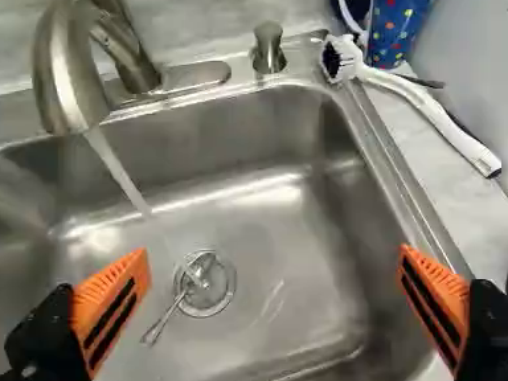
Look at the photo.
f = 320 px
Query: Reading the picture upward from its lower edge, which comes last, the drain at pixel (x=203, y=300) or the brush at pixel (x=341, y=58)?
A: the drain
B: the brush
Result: B
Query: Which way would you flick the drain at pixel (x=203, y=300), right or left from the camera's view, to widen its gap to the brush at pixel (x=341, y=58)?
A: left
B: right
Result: A
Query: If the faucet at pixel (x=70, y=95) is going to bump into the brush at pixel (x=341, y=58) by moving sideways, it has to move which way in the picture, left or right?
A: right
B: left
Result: A
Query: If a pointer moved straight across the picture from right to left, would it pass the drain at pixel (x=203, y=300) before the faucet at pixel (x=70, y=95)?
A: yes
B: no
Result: A
